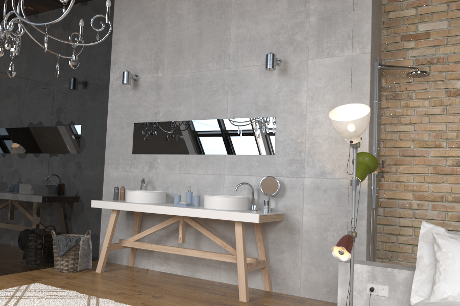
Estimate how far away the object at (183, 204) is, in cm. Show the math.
Opposite edges: (174, 204), (192, 204)
Real span ≈ 17.8 cm
Apparent span = 192 - 174 = 18 px
Focal length ≈ 450 px
Distance = focal length × real span / apparent span = 450 × 17.8 / 18 = 445.0 cm
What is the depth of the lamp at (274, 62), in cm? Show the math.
Opposite edges: (271, 52), (271, 70)
Real span ≈ 17.6 cm
Apparent span = 70 - 52 = 18 px
Distance = focal length × real span / apparent span = 450 × 17.6 / 18 = 440.0 cm
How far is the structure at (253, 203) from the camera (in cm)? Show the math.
Opposite edges: (236, 185), (257, 210)
Real span ≈ 31.2 cm
Apparent span = √((257 - 236)² + (210 - 185)²) = 33 px
Distance = focal length × real span / apparent span = 450 × 31.2 / 33 = 425.5 cm
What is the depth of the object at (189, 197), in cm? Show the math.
Opposite edges: (189, 185), (189, 204)
Real span ≈ 20.0 cm
Apparent span = 204 - 185 = 19 px
Distance = focal length × real span / apparent span = 450 × 20.0 / 19 = 473.7 cm
